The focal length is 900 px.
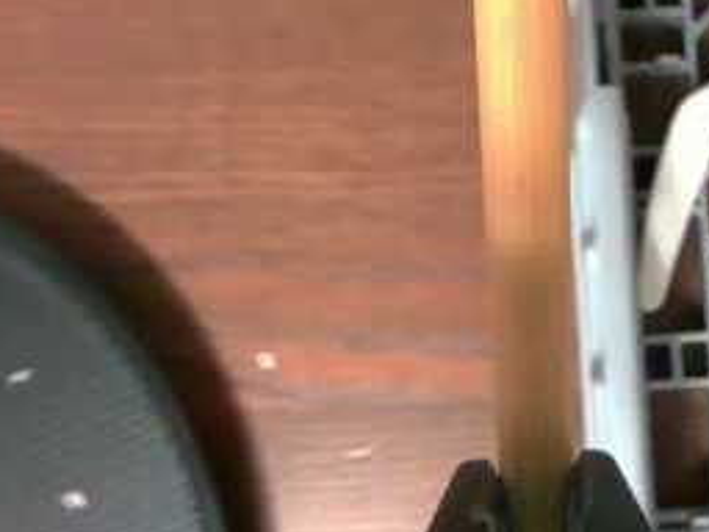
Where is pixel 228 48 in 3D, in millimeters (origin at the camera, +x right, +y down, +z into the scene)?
(-47, -86, 364)

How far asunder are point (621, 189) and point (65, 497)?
242 mm

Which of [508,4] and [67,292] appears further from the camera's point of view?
[67,292]

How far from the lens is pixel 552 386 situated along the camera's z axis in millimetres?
83

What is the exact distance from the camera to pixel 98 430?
36.3 cm

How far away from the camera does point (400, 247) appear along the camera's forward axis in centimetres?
34.4

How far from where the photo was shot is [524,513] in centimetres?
8.7

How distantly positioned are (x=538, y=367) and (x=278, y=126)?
0.286 m

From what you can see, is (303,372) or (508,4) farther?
(303,372)

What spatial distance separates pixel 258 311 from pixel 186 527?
0.267 feet

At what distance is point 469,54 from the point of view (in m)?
0.342

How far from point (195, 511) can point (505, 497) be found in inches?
11.08

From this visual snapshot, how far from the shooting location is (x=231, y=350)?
0.357m

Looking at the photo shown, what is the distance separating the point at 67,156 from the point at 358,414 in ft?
0.499

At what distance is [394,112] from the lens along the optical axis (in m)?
0.347

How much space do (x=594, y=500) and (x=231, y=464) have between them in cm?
28.7

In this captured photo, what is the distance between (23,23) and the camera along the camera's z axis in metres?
0.384

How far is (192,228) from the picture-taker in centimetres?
36.3

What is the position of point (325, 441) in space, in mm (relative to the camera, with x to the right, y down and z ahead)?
(-9, 65, 347)

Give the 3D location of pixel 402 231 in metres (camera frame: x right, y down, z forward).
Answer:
(0.020, -0.013, 0.344)

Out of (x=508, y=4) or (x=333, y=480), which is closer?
(x=508, y=4)
